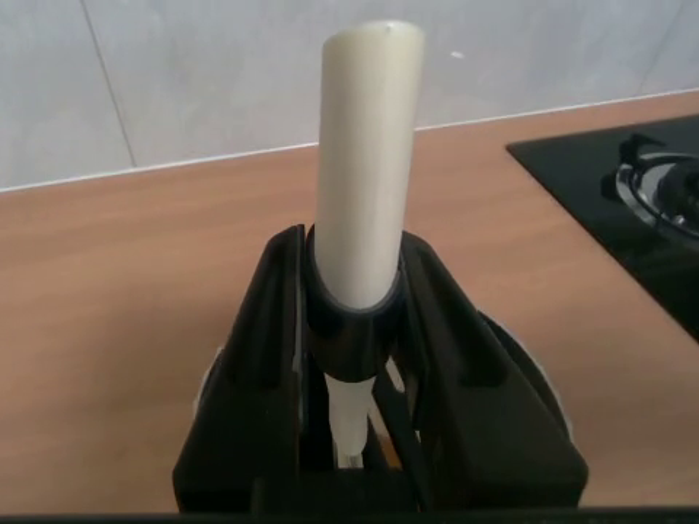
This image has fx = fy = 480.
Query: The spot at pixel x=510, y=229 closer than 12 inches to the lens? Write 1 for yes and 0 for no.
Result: 0
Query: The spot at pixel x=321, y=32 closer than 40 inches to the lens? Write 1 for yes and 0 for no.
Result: 1
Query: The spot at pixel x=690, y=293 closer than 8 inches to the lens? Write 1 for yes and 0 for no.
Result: 0
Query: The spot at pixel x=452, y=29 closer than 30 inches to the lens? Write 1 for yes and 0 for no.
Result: 1
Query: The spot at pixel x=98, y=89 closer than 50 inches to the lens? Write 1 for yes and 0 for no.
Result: 1
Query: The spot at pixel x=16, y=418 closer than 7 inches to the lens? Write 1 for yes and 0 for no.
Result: 0
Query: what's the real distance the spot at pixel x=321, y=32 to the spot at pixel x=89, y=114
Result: 11.6 inches
